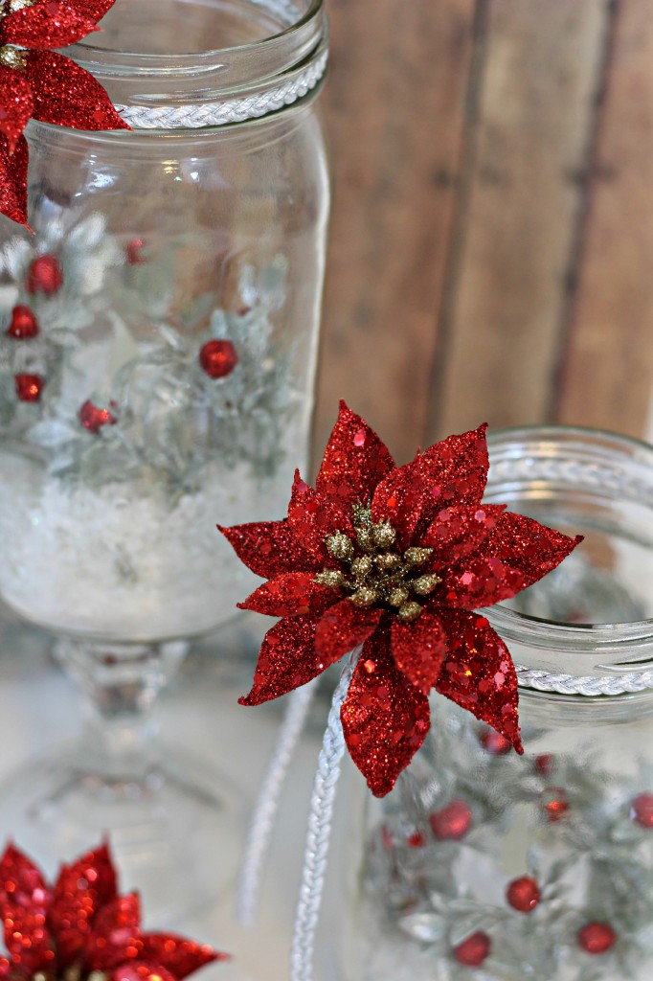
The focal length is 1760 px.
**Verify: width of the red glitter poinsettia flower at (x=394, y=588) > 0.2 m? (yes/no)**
No

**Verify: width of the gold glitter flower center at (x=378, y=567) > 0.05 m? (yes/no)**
No

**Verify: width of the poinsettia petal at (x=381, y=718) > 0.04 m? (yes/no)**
No

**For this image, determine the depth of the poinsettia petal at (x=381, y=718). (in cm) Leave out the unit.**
38.1

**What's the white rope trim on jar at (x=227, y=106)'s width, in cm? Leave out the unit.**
0.5

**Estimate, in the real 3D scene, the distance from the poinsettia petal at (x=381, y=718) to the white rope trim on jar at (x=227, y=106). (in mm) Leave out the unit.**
147

